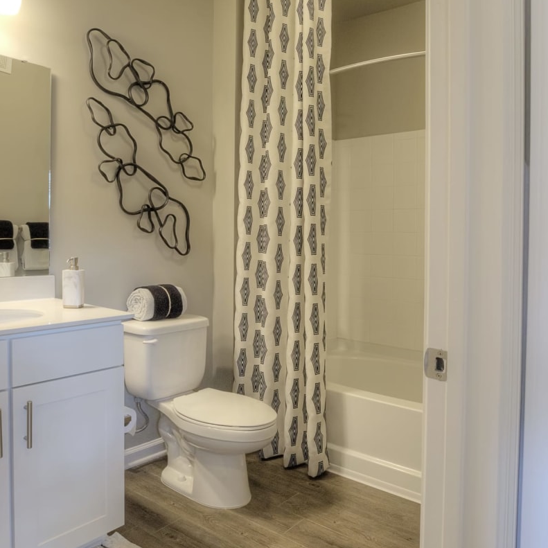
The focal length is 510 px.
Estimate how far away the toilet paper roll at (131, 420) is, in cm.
210.0
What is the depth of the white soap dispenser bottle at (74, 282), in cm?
190.3
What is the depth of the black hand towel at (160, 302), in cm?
227.5
